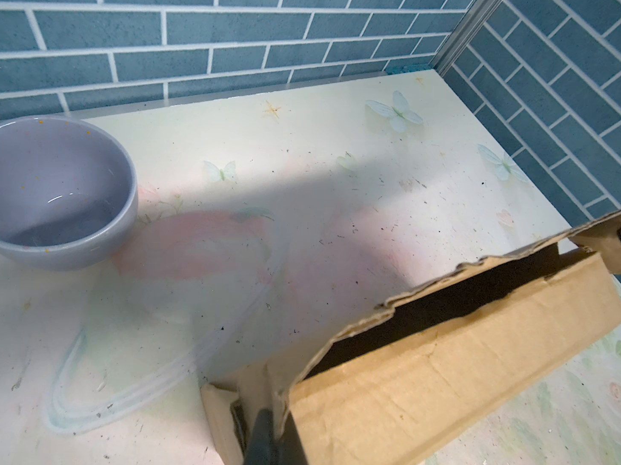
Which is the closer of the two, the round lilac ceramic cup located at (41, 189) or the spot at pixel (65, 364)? The nearer one is the spot at pixel (65, 364).
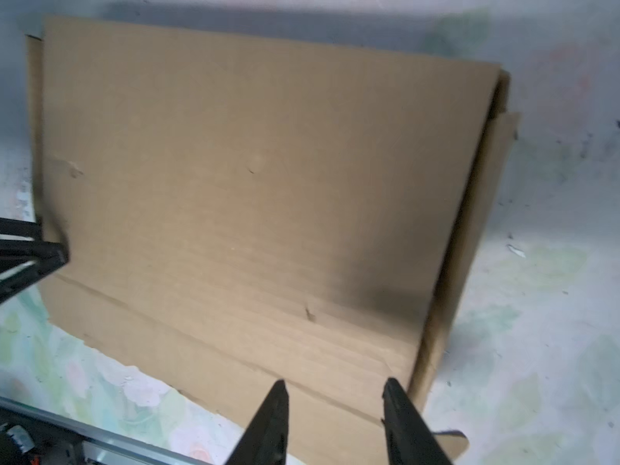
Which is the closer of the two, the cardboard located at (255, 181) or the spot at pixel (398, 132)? The nearer one is the spot at pixel (398, 132).
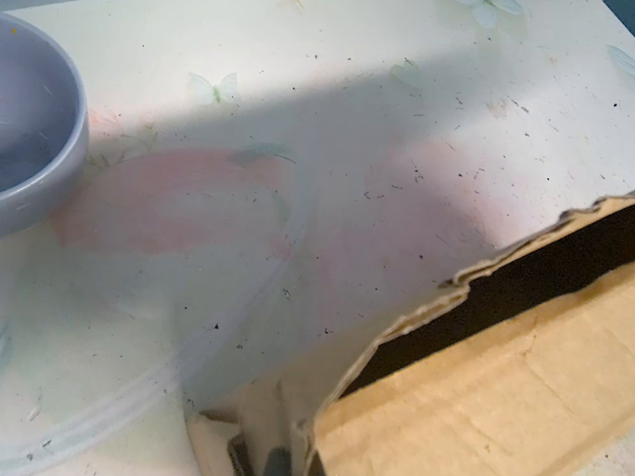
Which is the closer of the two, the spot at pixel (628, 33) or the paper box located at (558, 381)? The nearer one is the paper box located at (558, 381).
